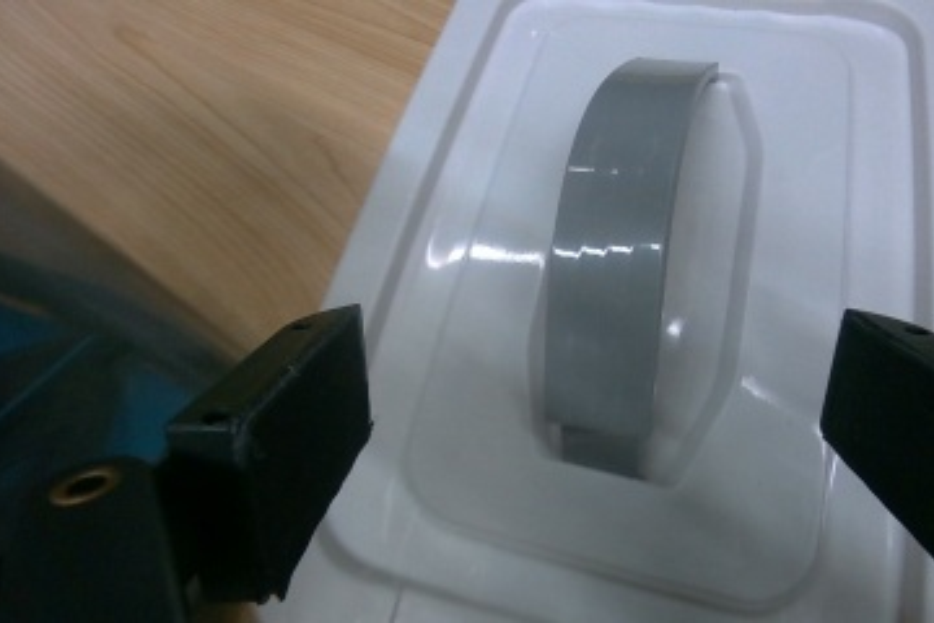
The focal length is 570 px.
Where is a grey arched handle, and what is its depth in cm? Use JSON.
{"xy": [610, 245], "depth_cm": 11.5}
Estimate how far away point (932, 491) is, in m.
0.07
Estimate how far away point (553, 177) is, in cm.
17.4
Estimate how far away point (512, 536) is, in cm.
13.9
